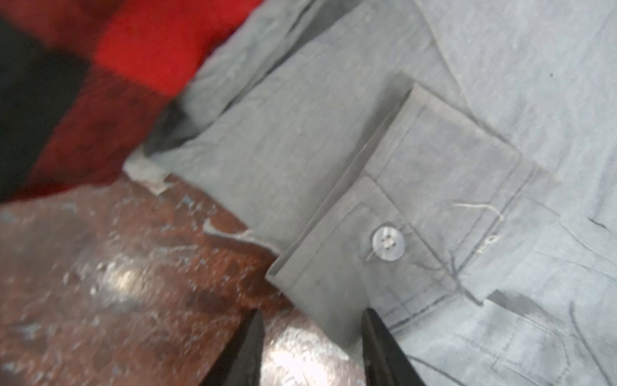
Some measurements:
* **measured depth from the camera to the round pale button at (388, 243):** 9.6cm
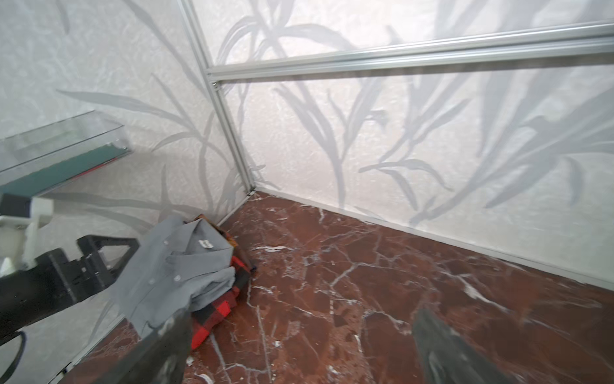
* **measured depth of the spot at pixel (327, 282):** 51.2cm
